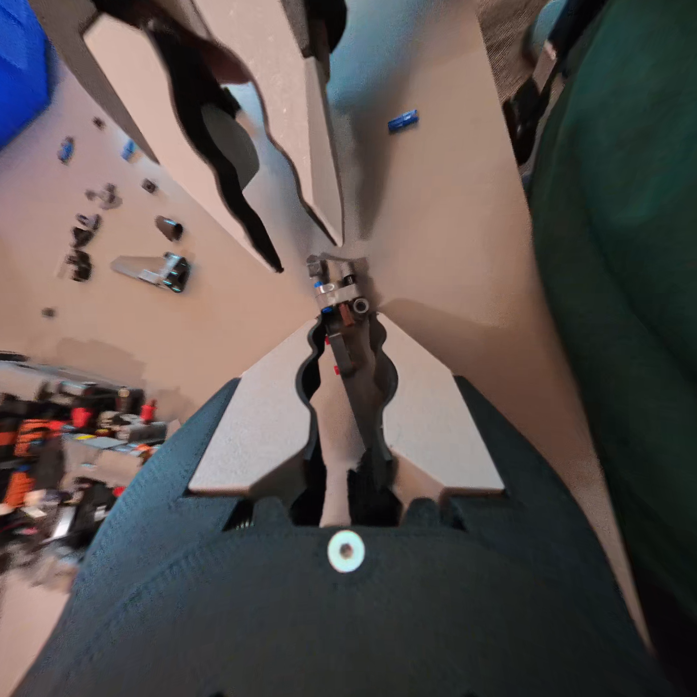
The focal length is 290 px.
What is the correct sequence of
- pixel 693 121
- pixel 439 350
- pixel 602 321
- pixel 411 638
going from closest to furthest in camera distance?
pixel 411 638 < pixel 693 121 < pixel 602 321 < pixel 439 350

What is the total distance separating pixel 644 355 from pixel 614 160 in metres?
0.057

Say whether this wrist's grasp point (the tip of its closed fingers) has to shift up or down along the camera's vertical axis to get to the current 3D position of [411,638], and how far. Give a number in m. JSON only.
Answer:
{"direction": "down", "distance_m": 0.056}

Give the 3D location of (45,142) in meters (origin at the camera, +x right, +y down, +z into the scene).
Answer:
(-0.315, -0.214, 0.304)

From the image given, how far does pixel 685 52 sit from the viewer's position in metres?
0.068

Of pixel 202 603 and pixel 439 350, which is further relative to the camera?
pixel 439 350

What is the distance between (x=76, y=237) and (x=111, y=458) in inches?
8.50

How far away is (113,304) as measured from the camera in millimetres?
233

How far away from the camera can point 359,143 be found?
17.1cm

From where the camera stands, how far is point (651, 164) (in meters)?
0.075

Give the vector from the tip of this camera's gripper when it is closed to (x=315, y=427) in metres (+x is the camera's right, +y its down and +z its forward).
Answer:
(-0.009, 0.036, -0.075)

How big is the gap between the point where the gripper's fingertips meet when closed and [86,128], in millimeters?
341

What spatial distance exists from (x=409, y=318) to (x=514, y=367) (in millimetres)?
52

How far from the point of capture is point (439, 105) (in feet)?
0.513

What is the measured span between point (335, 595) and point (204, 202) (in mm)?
147

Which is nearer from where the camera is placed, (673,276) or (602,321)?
(673,276)

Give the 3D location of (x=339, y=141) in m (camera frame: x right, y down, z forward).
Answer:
(-0.005, -0.124, 0.176)

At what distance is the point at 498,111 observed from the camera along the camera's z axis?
145mm

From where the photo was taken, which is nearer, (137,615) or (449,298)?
(137,615)

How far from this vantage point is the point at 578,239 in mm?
103

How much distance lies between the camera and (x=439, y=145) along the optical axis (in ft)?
0.504

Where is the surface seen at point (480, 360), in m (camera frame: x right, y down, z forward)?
(0.060, 0.006, 0.133)

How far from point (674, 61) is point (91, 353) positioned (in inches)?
13.25

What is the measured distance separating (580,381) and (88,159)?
0.414 meters

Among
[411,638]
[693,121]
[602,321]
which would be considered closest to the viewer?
[411,638]

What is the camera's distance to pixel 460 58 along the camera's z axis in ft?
0.510

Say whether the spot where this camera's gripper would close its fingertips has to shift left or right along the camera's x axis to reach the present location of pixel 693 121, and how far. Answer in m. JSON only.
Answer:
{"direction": "right", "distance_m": 0.077}
